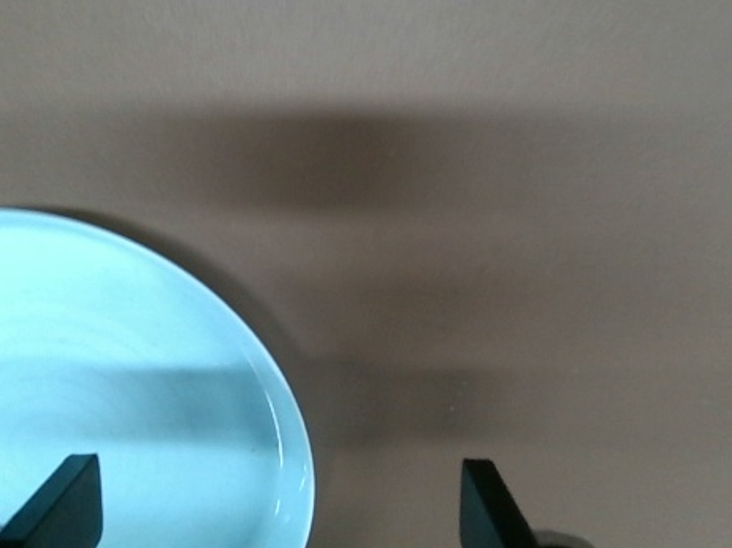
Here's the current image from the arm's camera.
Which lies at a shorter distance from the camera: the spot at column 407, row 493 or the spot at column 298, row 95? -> The spot at column 298, row 95.
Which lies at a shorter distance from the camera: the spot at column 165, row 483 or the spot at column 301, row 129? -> The spot at column 301, row 129.
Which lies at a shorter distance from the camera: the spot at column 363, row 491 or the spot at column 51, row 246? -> The spot at column 51, row 246.
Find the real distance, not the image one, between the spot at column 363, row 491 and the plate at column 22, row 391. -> 12.4 centimeters.
